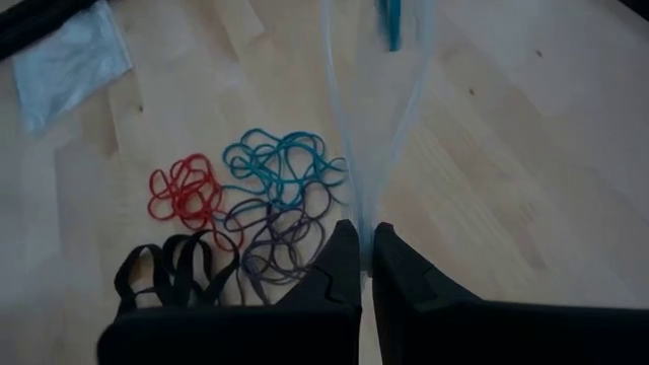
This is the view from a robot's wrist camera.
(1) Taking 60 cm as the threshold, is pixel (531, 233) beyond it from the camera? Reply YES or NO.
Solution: NO
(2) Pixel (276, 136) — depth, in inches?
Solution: 13.1
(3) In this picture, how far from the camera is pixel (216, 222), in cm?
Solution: 31.0
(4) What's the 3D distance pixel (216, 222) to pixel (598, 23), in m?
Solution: 0.398
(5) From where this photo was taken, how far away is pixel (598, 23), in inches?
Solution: 11.8
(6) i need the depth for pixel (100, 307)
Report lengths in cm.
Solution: 30.4
